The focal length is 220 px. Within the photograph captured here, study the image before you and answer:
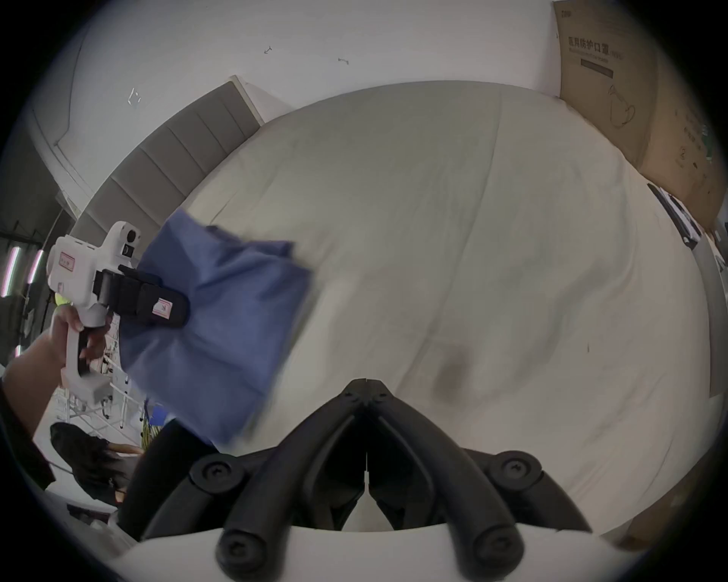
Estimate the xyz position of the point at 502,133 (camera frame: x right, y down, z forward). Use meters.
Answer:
(0.235, -0.268, 0.250)

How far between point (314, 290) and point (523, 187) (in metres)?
0.26

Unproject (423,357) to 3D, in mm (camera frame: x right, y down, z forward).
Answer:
(43, 48, 147)

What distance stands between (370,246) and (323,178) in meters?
0.17

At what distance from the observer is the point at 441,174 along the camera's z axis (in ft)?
0.75

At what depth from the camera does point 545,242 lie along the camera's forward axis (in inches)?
6.00

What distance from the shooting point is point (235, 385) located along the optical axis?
0.570 feet

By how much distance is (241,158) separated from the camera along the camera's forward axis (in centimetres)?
56.3

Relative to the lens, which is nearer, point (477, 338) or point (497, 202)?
point (477, 338)

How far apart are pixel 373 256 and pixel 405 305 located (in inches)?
2.28

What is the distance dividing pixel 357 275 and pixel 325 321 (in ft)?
0.16

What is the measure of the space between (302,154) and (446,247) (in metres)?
0.38

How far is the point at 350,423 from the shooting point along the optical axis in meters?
0.07

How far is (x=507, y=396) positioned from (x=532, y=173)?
0.869 feet

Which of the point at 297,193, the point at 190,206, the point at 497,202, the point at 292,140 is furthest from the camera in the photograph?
the point at 190,206

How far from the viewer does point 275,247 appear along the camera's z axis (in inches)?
9.22

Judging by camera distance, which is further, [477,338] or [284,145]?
[284,145]

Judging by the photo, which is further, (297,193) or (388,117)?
(388,117)

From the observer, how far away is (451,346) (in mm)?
144

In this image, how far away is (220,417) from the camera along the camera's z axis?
157mm

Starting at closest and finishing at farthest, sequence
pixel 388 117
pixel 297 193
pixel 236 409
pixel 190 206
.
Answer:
pixel 236 409 < pixel 297 193 < pixel 388 117 < pixel 190 206

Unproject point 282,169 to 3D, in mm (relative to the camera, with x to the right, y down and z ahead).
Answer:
(-162, -243, 366)

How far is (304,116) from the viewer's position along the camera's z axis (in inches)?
24.24
